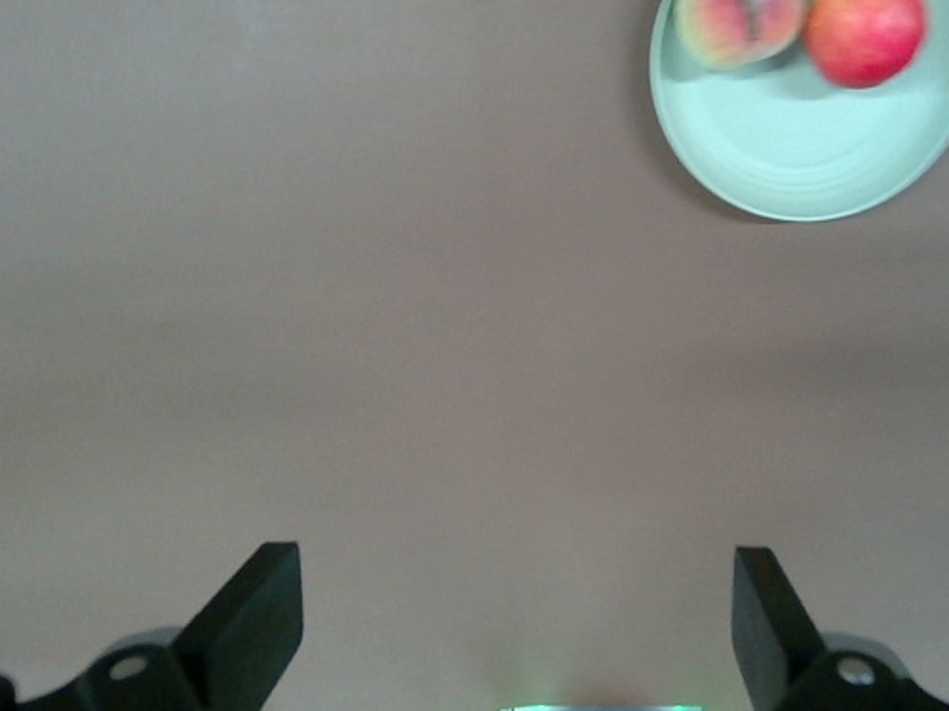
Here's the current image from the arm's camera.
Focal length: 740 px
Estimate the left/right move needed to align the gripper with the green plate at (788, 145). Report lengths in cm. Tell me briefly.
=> For the green plate at (788, 145): 17.3 centimetres to the right.
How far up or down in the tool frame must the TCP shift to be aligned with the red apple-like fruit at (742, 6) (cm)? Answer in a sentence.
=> For the arm to point straight at the red apple-like fruit at (742, 6), its up/down shift in the gripper frame is 20.3 centimetres up.
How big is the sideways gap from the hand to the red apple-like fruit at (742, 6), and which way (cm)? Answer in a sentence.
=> It's 11.9 centimetres to the right.
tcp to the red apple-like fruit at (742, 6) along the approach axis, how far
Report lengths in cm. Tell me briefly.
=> Estimated 31.2 centimetres.
